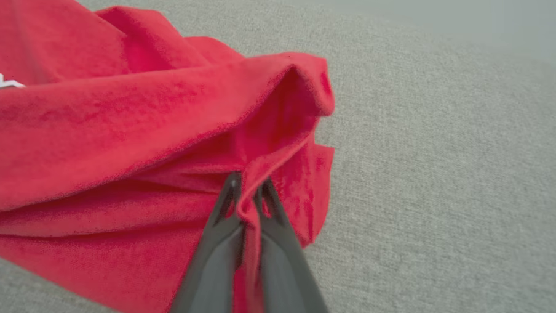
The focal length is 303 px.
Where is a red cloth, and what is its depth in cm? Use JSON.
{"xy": [101, 120], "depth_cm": 11.2}
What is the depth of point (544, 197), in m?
0.168
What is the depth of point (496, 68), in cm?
25.9
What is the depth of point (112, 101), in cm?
11.1
